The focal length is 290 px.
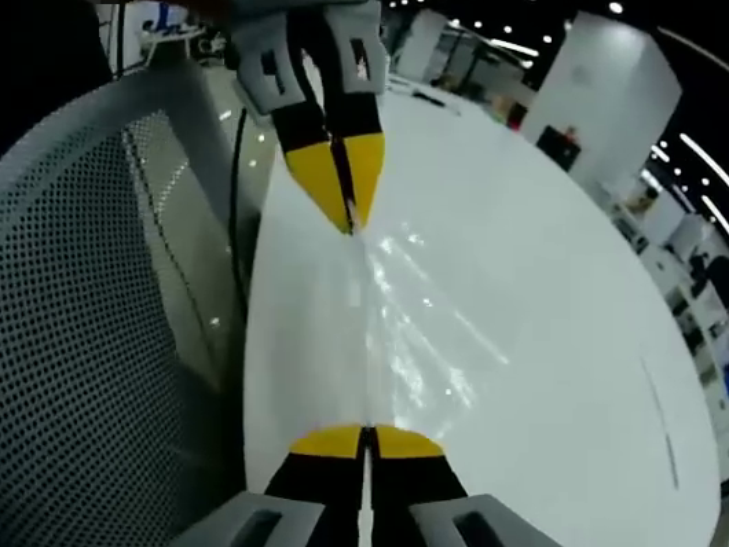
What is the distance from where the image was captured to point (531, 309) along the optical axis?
295 millimetres

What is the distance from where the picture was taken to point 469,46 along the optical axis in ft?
12.240

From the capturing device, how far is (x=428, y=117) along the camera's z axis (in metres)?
0.771

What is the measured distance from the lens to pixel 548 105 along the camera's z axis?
2.035 meters

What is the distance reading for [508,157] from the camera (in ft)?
2.537

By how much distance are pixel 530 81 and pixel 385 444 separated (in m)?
3.396

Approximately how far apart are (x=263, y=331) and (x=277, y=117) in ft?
0.448

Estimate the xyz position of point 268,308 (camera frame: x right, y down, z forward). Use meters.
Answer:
(-0.069, 0.025, 0.202)

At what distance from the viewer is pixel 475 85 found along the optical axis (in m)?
4.132

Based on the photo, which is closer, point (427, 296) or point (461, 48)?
point (427, 296)

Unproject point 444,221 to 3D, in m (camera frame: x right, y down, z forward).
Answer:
(0.102, -0.066, 0.357)

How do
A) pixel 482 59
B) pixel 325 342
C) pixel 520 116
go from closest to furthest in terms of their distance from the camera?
pixel 325 342 → pixel 520 116 → pixel 482 59

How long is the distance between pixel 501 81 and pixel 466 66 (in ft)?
2.222

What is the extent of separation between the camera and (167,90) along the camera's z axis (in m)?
0.143

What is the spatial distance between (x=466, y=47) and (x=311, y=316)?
18.701 feet

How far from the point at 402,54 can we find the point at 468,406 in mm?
5758

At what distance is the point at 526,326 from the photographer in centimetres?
27.3

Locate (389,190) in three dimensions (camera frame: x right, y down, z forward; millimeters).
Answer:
(33, -109, 369)

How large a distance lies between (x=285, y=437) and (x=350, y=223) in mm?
127

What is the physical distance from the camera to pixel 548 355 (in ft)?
0.835

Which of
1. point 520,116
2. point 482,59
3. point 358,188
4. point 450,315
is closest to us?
point 358,188

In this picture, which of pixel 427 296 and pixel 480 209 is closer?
pixel 427 296

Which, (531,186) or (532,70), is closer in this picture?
(531,186)
